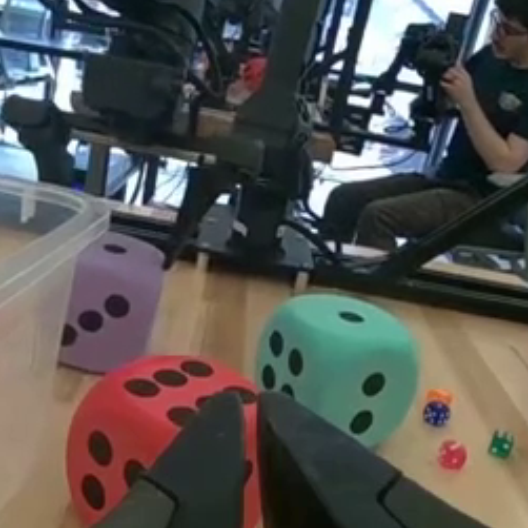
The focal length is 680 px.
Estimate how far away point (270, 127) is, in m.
0.68
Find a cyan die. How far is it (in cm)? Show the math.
Position in the image: (337, 360)
Opposite edges: (270, 318), (413, 399)
Size in the image = √((413 - 270)² + (399 - 318)²) = 164 px
Real size ≈ 10.5 cm
Distance from the camera = focal length · real size / size in the image = 680 · 10.5 / 164 = 43.5 cm
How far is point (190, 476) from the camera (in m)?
0.07
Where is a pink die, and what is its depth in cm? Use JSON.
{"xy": [453, 455], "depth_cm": 45.0}
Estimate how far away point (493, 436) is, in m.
0.48
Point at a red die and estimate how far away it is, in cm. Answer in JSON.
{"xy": [144, 400], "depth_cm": 31.0}
